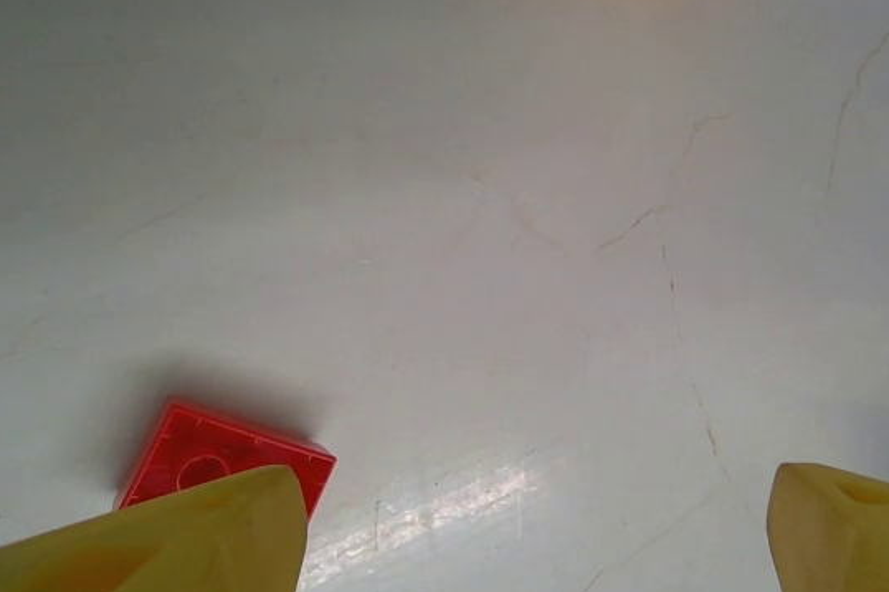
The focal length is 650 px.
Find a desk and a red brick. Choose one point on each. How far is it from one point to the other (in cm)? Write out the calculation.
Desk: pixel (541, 192), depth ≈ 25.7 cm
Red brick: pixel (218, 458), depth ≈ 17.4 cm
Gap in the image plane ≈ 11.9 cm
Depth gap = 25.7 - 17.4 = 8.3 cm
Total distance = sqrt(gap in the image plane^2 + depth gap^2) = sqrt(11.9^2 + 8.3^2) = 14.5 cm
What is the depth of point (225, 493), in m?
0.082
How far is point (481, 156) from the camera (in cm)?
24.4
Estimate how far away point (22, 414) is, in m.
0.169
